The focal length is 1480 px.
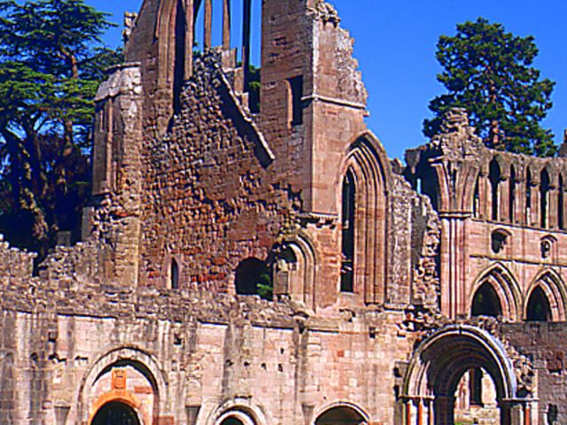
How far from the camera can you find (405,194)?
1100 inches

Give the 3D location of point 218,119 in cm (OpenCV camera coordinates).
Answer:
(-123, -177, 2790)

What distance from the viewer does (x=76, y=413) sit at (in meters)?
21.4

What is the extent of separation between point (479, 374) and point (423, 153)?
621cm

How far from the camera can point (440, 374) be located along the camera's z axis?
2640 cm

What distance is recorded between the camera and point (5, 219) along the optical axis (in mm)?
36214

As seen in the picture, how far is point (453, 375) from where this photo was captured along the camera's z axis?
2626 centimetres

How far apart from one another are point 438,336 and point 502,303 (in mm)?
14956

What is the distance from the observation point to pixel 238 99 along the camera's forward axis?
27.4m

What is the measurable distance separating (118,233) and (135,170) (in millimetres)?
1319

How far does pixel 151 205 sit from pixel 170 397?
7.05 m

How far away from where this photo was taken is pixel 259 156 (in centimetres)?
2678

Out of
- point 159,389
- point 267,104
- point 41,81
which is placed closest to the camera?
point 159,389

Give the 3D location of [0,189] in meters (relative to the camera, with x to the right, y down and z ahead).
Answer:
(-7.03, -0.58, 36.33)

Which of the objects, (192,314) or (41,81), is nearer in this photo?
(192,314)

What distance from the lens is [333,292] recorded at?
2590 centimetres

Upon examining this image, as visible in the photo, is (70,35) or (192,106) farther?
(70,35)

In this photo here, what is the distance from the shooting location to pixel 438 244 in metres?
39.0

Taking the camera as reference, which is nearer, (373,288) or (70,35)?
(373,288)

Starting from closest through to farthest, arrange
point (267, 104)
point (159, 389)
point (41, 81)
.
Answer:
1. point (159, 389)
2. point (267, 104)
3. point (41, 81)

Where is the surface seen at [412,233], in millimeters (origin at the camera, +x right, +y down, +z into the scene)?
(2417, 391, 27975)

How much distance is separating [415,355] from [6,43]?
1576 centimetres

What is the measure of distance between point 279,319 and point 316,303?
1010 mm
